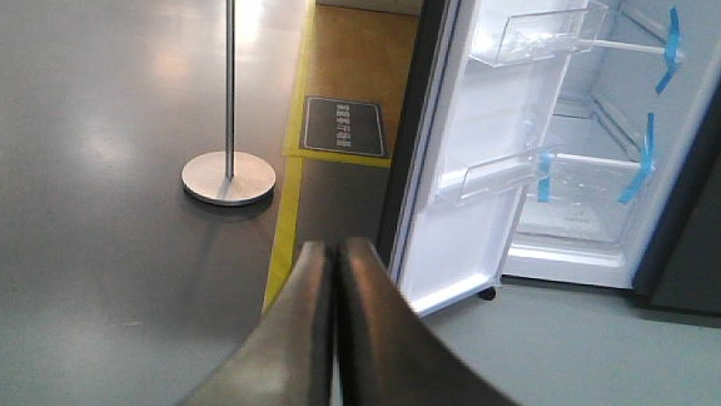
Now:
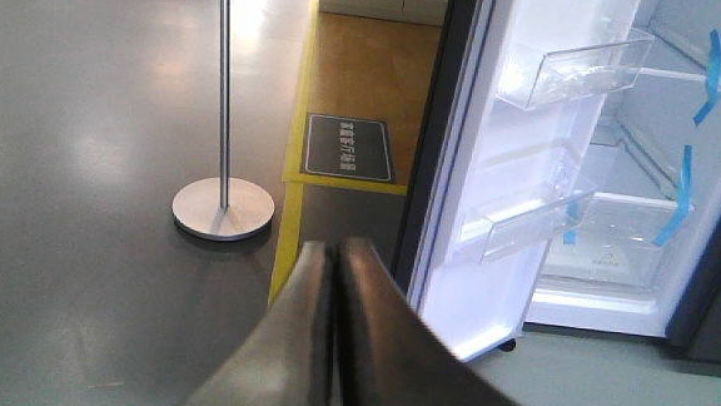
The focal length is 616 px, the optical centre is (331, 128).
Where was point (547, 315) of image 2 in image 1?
[523, 268]
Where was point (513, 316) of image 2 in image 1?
[491, 264]
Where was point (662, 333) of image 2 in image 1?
[629, 285]
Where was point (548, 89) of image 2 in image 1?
[514, 49]
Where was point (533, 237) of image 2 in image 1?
[507, 189]
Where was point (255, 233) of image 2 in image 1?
[259, 199]
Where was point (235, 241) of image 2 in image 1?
[240, 206]
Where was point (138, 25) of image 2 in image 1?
[142, 15]
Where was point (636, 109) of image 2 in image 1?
[607, 84]
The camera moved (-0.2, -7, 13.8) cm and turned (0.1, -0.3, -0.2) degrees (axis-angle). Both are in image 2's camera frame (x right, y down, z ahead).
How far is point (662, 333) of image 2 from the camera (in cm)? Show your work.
In image 1: (629, 285)
Lens distortion: small
With the camera's turn undone = (629, 285) rotated by (-0.1, 0.3, 0.2) degrees = (633, 288)
Shift in y = 288 − 333 = -45 px
Pixels from centre = 288 − 128 = 160 px
Depth = (focal length × move down − pixels from centre × move ahead) ÷ shift = (616 × (-7) − 160 × 13.8) ÷ (-45) = (-4312 − 2208) ÷ (-45) = -6520 ÷ (-45) = 144.9 cm
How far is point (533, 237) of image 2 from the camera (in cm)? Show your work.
In image 1: (507, 189)
Lens distortion: small
With the camera's turn undone = (507, 189) rotated by (-0.1, 0.3, 0.2) degrees = (510, 191)
Shift in y = 191 − 237 = -46 px
Pixels from centre = 191 − 128 = 63 px
Depth = (focal length × move down − pixels from centre × move ahead) ÷ shift = (616 × (-7) − 63 × 13.8) ÷ (-46) = (-4312 − 869.4) ÷ (-46) = -5181.4 ÷ (-46) = 112.6 cm
